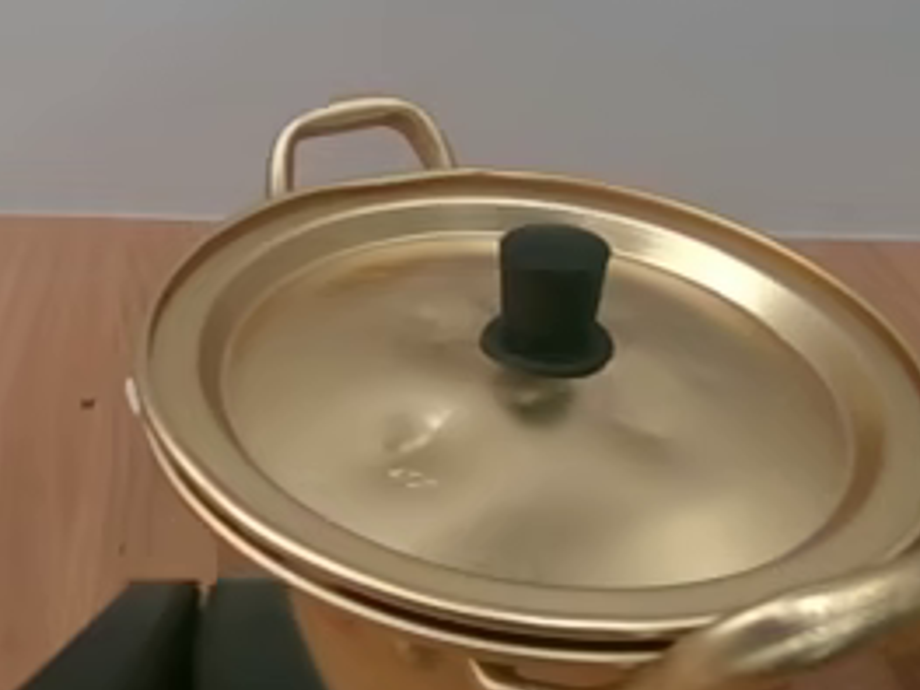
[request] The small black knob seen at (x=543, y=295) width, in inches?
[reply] about 0.8 in
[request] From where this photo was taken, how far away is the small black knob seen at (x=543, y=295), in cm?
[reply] about 27.3 cm
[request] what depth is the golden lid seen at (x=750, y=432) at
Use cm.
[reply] about 27.3 cm
